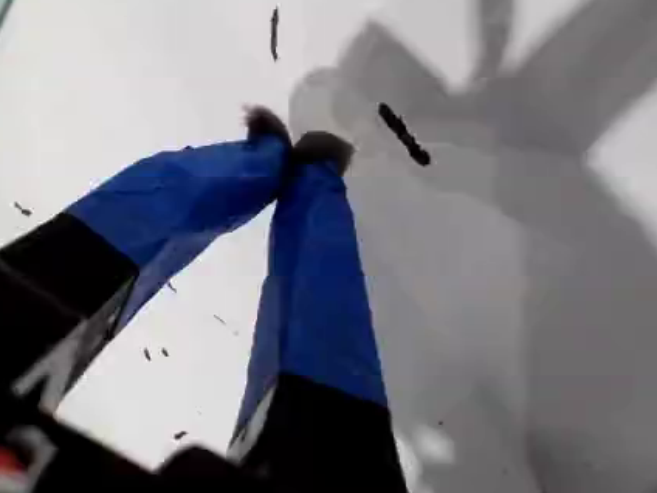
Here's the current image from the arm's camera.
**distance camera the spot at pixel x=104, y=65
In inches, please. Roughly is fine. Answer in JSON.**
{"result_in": 9}

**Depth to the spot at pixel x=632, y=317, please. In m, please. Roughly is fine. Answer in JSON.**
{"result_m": 0.14}

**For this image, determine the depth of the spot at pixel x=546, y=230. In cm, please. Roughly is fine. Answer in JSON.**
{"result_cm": 15}

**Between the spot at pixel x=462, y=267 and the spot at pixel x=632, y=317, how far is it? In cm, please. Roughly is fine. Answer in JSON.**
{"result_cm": 3}

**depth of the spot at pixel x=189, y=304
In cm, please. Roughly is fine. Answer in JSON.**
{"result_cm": 22}

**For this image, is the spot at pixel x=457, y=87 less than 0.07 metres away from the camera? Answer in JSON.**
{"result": false}

